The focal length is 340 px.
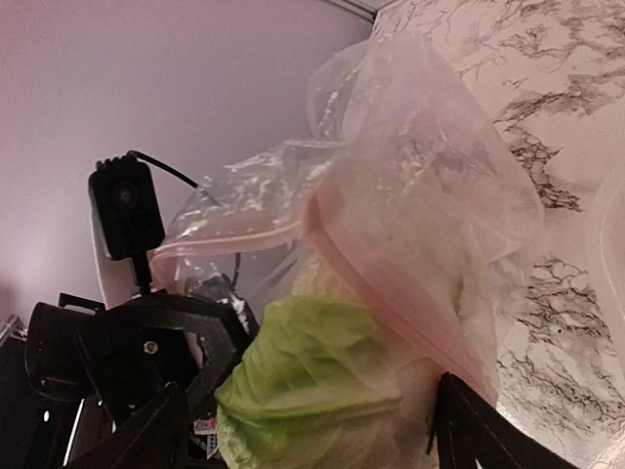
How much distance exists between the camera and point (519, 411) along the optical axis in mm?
205

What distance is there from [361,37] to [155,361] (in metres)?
0.813

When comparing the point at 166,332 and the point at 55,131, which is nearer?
the point at 166,332

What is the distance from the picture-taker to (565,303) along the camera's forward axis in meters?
0.196

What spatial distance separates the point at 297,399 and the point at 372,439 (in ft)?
0.080

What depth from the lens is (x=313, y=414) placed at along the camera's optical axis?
0.078 meters

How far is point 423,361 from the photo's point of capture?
0.296 feet

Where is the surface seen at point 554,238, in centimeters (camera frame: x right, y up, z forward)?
(20.0, -0.5, 21.8)

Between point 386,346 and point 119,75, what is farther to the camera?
point 119,75

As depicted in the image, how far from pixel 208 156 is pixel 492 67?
0.592 meters

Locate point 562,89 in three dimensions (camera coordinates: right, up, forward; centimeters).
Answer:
(22.9, 12.7, 21.9)

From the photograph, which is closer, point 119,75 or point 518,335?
point 518,335

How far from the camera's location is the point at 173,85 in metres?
0.649

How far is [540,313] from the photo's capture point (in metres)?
0.216

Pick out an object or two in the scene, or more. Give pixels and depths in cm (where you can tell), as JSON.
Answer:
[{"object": "clear bag", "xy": [430, 187]}, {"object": "pink zipper", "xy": [383, 285], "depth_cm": 9.4}]

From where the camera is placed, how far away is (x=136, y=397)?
5.60 inches

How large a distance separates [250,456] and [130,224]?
134 millimetres

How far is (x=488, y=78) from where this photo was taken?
31.1 centimetres
